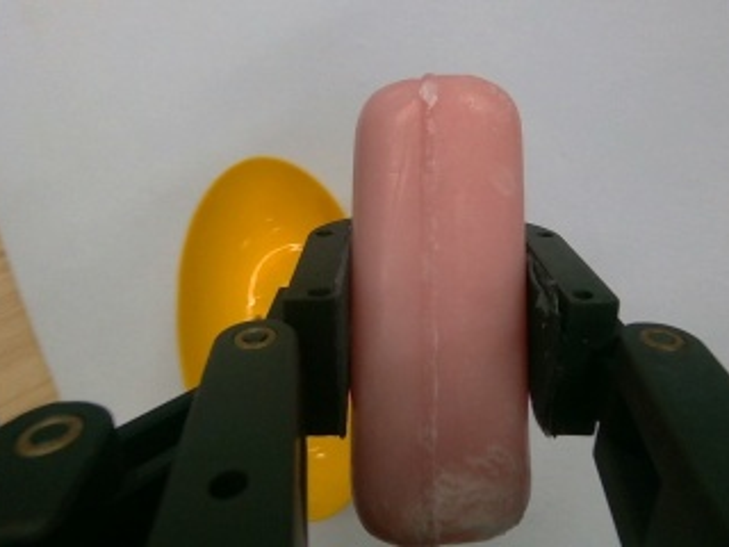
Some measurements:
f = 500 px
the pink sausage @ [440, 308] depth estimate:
7.4 cm
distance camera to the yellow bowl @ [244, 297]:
20.7 cm
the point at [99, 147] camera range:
25.9 cm
